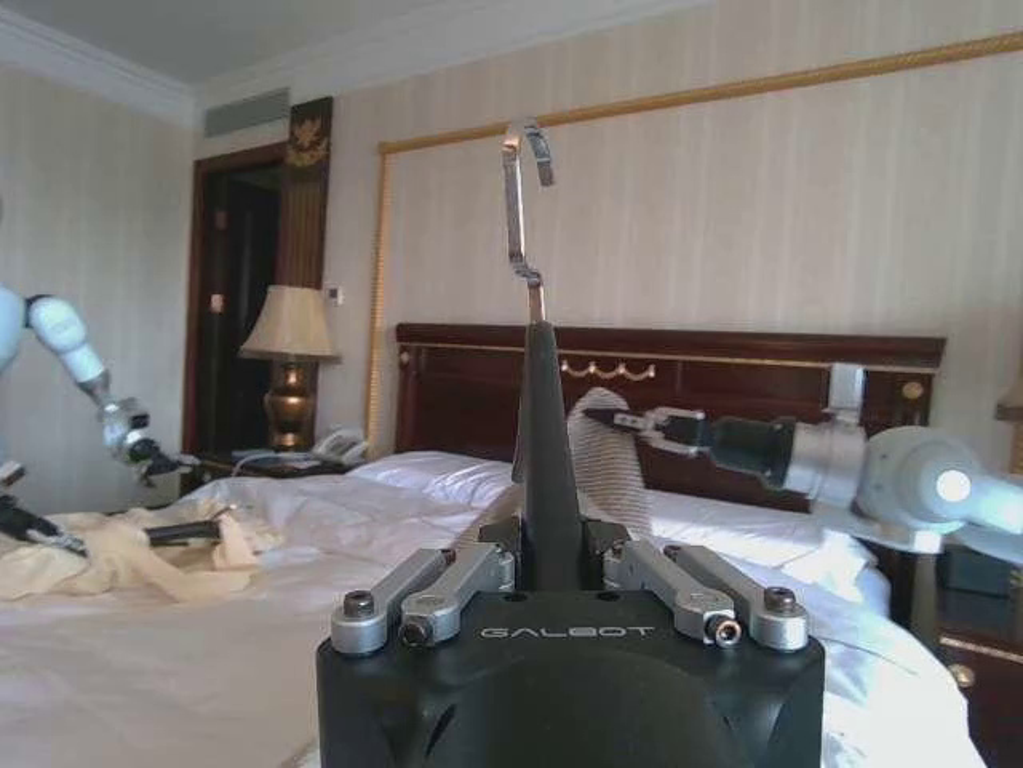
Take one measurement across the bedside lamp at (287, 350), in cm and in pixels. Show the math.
Actual span ≈ 62.4 cm
Opposite edges: (271, 287), (307, 423)
Span in pixels = √((307 - 271)² + (423 - 287)²) = 141 px
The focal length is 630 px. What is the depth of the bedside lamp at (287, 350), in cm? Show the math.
Distance from the camera = focal length × actual span / span in pixels = 630 × 62.4 / 141 = 278.8 cm
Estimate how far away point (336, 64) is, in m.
2.990
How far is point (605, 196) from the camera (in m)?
2.270
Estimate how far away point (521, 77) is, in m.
2.456
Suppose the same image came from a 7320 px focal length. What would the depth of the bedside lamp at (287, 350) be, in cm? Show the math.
Distance from the camera = focal length × actual span / span in pixels = 7320 × 62.4 / 141 = 3239.5 cm
